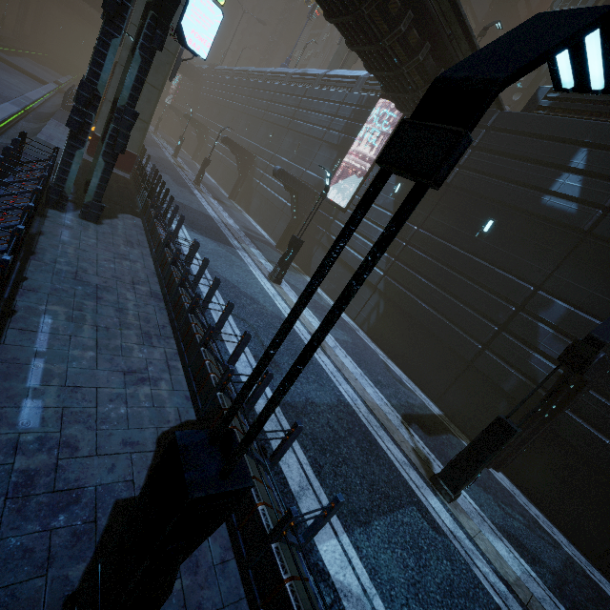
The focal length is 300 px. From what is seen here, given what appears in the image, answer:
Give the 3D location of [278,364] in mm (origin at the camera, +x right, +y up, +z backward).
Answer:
(-749, -1703, -8719)

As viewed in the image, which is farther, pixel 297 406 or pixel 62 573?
pixel 297 406

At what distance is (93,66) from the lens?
794 centimetres

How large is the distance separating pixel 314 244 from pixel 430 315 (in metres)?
10.1

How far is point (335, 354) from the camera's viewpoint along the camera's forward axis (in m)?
11.6

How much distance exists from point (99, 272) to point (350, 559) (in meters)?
8.22

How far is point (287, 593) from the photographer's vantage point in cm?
330

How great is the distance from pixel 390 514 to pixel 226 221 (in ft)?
63.4

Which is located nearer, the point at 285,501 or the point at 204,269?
the point at 285,501

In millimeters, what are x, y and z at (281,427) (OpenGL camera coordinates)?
(-502, -2634, -6559)

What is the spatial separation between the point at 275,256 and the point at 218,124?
32.0 metres

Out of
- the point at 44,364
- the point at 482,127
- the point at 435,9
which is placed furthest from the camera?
the point at 482,127

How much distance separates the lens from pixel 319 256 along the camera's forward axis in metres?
20.4

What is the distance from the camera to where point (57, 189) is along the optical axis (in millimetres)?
8938

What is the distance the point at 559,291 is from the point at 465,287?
310 cm

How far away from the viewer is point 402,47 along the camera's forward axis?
1128 cm

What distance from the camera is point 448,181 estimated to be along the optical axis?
1470 cm

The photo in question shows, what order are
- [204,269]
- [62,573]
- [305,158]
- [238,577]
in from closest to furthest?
[62,573], [238,577], [204,269], [305,158]

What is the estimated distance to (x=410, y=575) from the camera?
17.0 ft

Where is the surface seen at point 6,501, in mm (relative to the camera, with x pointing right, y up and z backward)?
(-3178, -2093, -3244)

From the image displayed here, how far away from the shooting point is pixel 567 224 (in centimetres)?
1095

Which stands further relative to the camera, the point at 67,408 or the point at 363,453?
the point at 363,453

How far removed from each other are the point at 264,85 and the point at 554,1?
82.8 ft
